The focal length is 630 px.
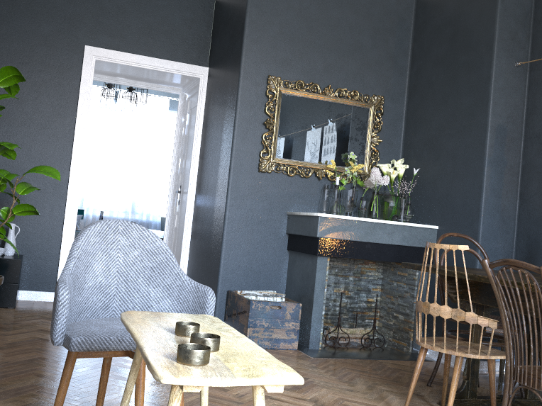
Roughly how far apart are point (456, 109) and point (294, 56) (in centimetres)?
134

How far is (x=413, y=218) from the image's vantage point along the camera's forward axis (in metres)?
5.11

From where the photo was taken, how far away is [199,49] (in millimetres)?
5935

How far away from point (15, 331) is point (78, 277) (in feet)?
6.36

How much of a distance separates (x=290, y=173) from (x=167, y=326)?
10.9ft

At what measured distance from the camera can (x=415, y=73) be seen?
5.30 m

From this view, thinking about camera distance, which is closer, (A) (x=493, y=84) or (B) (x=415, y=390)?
(B) (x=415, y=390)

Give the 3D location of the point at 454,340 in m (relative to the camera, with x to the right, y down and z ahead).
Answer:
(0.91, 0.68, 3.15)

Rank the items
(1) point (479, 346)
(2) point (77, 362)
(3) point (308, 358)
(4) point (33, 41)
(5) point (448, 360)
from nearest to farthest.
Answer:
(1) point (479, 346)
(5) point (448, 360)
(2) point (77, 362)
(3) point (308, 358)
(4) point (33, 41)

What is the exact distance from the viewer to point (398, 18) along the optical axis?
5.36m

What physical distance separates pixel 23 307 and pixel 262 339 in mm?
2027

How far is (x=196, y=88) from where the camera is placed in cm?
639

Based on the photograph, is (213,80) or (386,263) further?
(213,80)

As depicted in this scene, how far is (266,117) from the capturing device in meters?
4.96

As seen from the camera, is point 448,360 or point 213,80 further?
point 213,80

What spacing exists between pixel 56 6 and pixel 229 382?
506 centimetres

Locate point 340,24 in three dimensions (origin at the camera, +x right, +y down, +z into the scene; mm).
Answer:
(572, -1479, 5176)

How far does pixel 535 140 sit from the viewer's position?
14.2ft

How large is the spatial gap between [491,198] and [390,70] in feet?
5.11

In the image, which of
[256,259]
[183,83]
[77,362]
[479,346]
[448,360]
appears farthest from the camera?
[183,83]

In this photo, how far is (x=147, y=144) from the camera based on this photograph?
10245 millimetres

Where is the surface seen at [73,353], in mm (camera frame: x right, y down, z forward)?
(-729, 557, 2328)

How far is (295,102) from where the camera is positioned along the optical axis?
5.02 m
